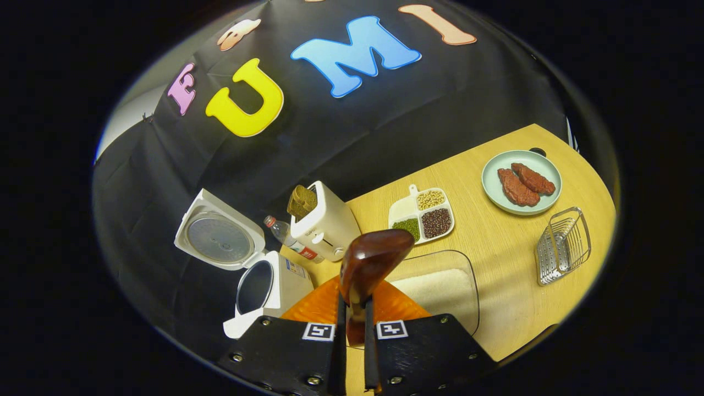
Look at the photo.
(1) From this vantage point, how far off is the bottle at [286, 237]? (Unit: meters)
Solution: 0.421 meters
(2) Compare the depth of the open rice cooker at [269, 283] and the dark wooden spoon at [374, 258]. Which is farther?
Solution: the open rice cooker
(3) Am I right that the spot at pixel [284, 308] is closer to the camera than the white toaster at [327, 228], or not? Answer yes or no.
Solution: yes
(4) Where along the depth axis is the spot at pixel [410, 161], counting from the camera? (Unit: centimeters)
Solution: 59.8 centimeters
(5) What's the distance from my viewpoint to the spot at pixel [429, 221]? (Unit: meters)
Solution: 0.375 meters
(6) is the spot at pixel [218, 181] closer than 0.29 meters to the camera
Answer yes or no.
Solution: no
